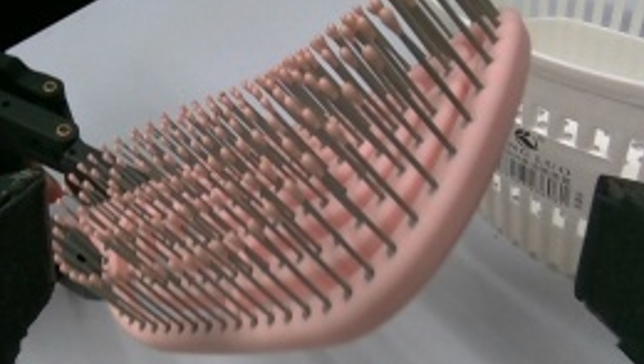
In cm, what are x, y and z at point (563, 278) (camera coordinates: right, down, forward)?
(8.8, 3.5, 21.2)

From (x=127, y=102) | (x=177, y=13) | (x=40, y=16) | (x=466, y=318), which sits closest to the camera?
(x=466, y=318)

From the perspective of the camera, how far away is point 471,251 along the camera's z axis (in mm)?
226

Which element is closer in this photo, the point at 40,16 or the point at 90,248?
the point at 90,248

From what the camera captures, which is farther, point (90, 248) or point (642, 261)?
point (90, 248)

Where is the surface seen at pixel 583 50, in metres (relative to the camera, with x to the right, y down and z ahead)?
(0.117, -0.060, 0.253)

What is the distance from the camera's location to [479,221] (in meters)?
0.23

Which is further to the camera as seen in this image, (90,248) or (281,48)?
(281,48)

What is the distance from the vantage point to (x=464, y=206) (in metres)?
0.07

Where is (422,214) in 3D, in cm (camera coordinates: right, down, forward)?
(1.3, 0.4, 7.5)

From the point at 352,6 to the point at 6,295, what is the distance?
326 millimetres

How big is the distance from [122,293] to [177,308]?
0.86 inches

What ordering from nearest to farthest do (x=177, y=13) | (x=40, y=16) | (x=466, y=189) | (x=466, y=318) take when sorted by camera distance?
(x=466, y=189) < (x=466, y=318) < (x=177, y=13) < (x=40, y=16)

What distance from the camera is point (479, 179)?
0.07 metres

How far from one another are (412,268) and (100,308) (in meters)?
0.21

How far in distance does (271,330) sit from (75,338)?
187 millimetres

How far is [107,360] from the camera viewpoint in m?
0.23

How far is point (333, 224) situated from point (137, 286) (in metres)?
0.06

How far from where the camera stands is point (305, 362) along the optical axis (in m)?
0.21

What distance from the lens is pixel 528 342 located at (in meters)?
0.20

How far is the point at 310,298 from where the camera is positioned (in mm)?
85

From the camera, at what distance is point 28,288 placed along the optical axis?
0.08m
